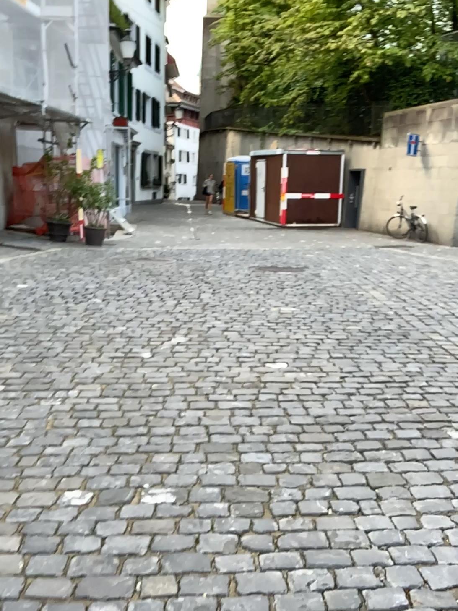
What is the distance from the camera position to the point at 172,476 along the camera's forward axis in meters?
3.01

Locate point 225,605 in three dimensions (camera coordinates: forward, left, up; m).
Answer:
(2.09, 0.01, -0.95)

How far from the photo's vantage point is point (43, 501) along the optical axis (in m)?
2.79

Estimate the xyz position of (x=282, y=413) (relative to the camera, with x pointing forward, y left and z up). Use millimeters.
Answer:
(3778, -301, -612)

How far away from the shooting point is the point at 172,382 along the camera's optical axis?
4.38 meters

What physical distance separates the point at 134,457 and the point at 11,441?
27.0 inches

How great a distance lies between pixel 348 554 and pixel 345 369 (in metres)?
2.31

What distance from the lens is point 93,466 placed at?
3.12 metres

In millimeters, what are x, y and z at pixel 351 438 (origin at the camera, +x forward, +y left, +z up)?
(3399, -625, -681)

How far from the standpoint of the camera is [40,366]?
478 centimetres

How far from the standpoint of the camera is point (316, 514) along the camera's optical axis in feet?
8.66

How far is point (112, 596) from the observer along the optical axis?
215 cm

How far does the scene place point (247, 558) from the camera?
2347 millimetres

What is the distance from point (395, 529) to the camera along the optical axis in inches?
98.8
